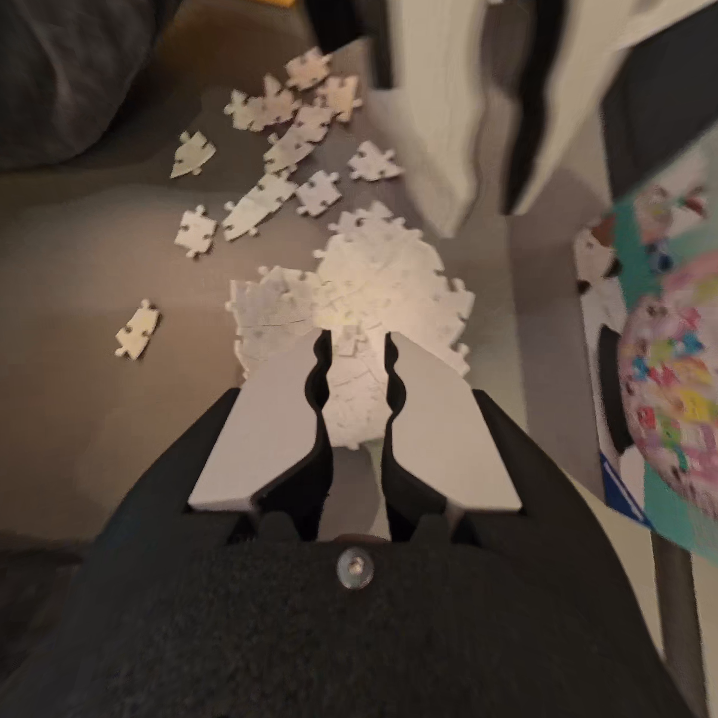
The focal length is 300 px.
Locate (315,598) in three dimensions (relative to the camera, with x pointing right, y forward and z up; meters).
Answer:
(-0.007, 0.045, -0.036)

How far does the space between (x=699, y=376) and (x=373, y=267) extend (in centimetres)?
17.1

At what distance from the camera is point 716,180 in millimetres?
130

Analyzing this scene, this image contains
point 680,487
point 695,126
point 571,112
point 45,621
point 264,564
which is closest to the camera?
point 264,564

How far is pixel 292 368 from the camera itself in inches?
3.96

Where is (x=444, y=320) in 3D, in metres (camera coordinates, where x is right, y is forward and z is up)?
(0.049, 0.173, 0.022)

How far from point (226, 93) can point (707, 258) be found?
340mm

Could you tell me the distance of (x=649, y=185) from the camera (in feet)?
0.53

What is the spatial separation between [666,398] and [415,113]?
0.19 meters

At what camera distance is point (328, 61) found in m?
0.25

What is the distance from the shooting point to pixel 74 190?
249mm

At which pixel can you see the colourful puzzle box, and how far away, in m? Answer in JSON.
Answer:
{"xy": [668, 349], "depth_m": 0.156}

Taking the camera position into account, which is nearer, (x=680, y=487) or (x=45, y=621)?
(x=680, y=487)

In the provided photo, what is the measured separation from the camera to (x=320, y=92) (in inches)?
9.57

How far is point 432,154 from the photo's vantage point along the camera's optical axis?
0.303 feet

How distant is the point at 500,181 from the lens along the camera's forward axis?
0.761 ft

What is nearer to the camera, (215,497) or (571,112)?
(215,497)
